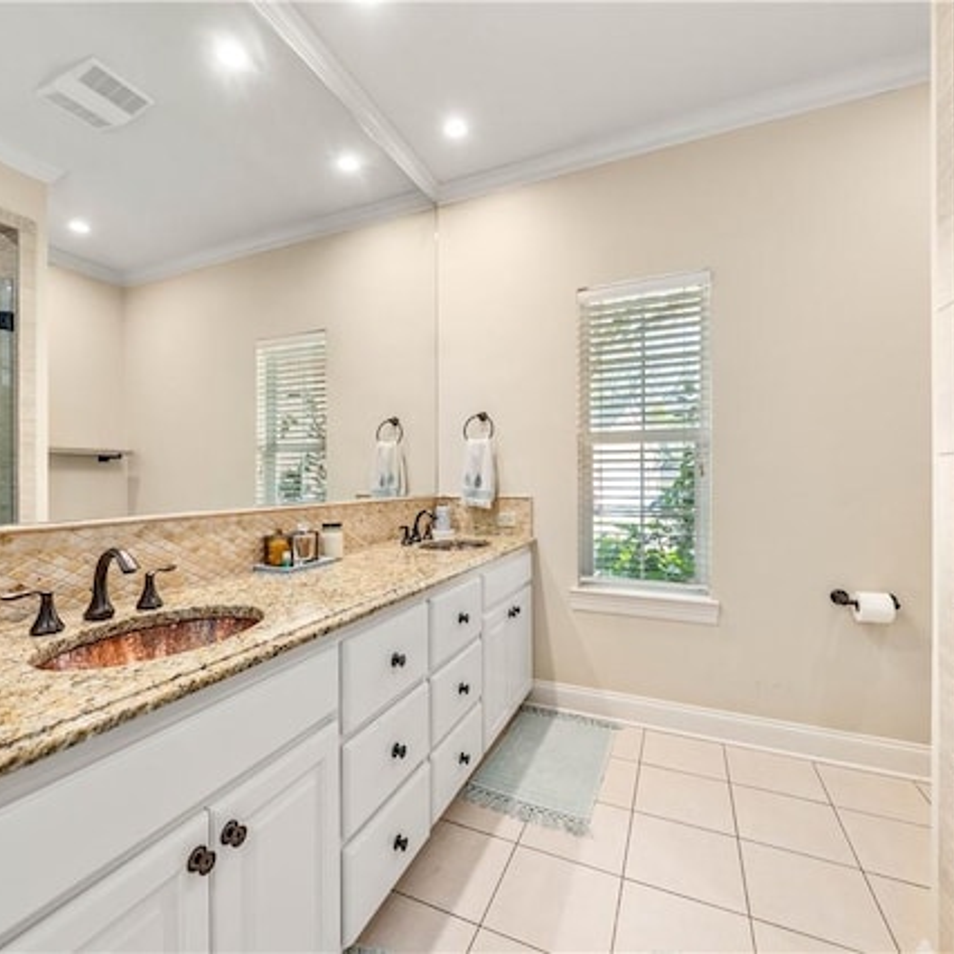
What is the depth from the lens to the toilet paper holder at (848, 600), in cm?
207.8
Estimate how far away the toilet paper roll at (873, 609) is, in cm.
199.2
